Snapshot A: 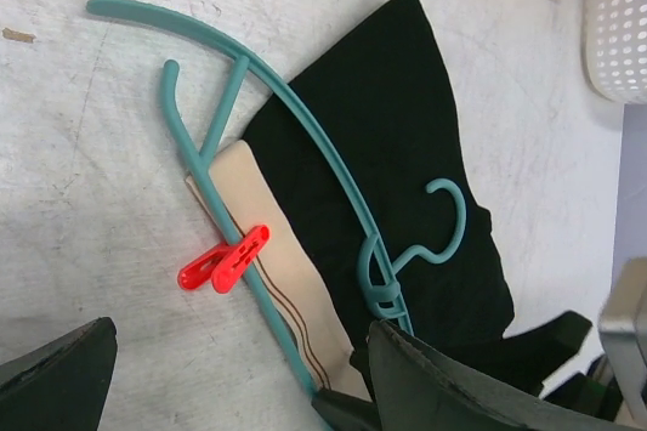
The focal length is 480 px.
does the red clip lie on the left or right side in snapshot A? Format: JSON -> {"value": "left"}
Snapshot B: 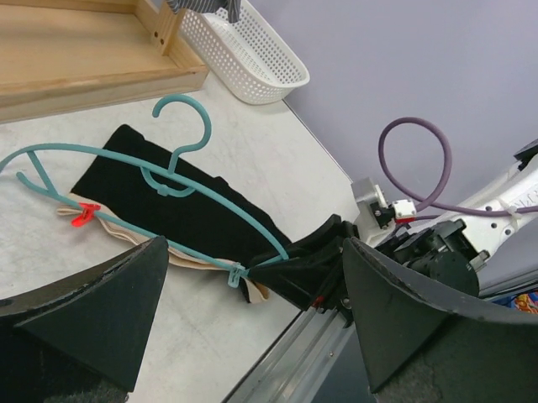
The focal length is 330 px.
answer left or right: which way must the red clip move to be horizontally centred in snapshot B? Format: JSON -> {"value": "right"}
